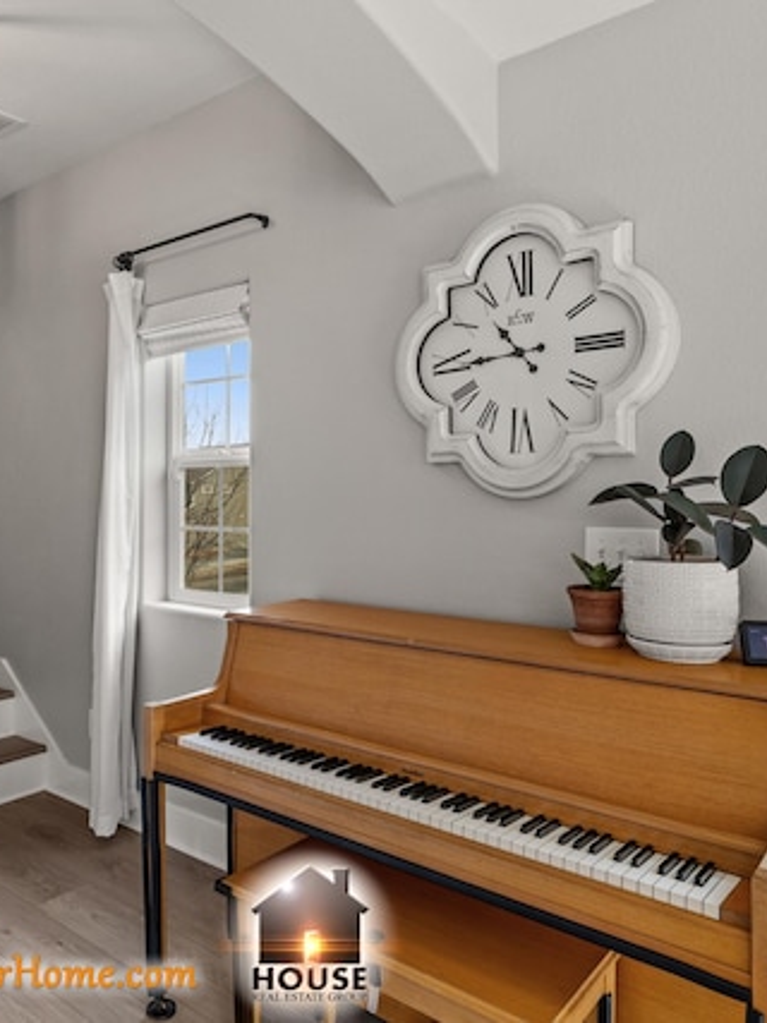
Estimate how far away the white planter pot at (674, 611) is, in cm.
157.6
